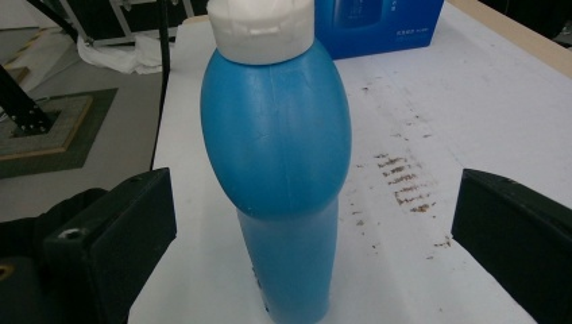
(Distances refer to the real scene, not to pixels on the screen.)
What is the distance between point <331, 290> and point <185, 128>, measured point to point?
9.4 inches
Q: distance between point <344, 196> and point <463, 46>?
13.1 inches
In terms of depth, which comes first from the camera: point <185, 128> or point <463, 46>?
point <185, 128>
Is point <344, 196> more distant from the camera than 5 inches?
yes
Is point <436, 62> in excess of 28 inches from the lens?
no
